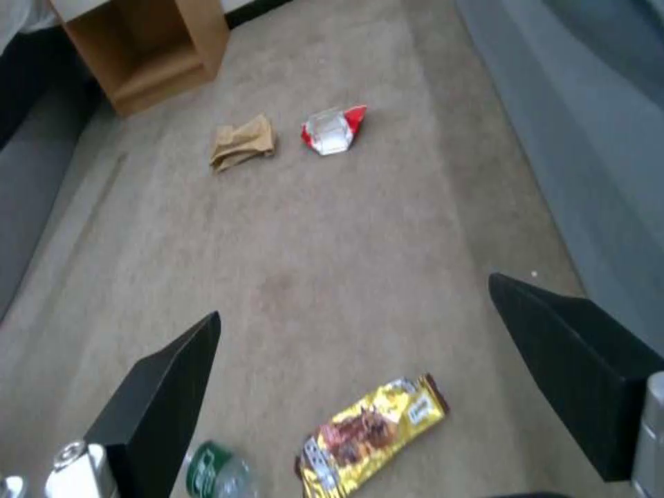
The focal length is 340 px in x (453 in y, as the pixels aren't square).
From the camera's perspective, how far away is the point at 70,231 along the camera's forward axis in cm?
95.9

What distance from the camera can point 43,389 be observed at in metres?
0.67

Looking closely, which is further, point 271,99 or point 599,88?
point 271,99

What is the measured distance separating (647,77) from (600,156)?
82 millimetres

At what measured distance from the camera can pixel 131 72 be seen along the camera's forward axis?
1293 mm

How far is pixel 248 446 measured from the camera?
487 mm

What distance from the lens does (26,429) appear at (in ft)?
2.08

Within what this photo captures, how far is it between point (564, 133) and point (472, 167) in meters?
0.24

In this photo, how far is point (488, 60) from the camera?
651 mm

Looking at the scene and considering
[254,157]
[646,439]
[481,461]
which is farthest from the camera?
[254,157]

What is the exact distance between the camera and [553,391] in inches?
3.84

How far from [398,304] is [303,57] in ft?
2.49

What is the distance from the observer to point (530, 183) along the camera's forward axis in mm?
567

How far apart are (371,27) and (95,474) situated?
110.5cm

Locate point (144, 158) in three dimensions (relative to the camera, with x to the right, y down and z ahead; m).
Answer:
(-0.578, -0.198, 1.042)

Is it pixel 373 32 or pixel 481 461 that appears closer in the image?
pixel 481 461

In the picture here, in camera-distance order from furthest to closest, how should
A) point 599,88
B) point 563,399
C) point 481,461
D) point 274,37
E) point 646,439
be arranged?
point 274,37 → point 481,461 → point 599,88 → point 563,399 → point 646,439

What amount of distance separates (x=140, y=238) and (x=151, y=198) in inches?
4.58

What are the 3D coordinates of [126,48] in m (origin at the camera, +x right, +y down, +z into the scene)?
(-0.800, -0.570, 1.305)

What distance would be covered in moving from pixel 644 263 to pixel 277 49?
1.10 metres

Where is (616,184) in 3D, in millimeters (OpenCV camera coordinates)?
(253, -40, 298)

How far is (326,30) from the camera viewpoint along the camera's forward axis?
3.632 ft

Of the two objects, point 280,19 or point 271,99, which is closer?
point 271,99
